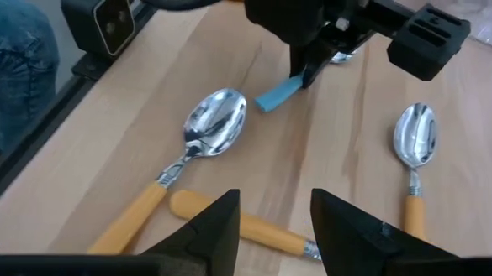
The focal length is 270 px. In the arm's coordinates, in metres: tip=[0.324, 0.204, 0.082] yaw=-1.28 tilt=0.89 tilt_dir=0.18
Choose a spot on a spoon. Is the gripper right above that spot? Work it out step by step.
Spoon: at (214, 122)
Going straight down, the gripper lands at: (249, 240)
Offset right in the image ≈ -0.028 m
Offset up in the image ≈ 0.084 m
Image right, in the arm's axes = (cos(yaw), sin(yaw)) = (cos(-1.28), sin(-1.28)) = (0.287, -0.958)
Image up, in the arm's axes = (-sin(yaw), cos(yaw)) = (0.958, 0.287)
Move = offset right · image right + offset up · image up = -0.028 · (0.287, -0.958) + 0.084 · (0.958, 0.287) = (0.072, 0.051) m
Goal = tip + move = (0.324, 0.204) + (0.072, 0.051) = (0.396, 0.255) m
Length of the move = √(0.072² + 0.051²) = 0.088 m
Lined up (within 0.02 m)? 0.088 ≥ 0.02, so no
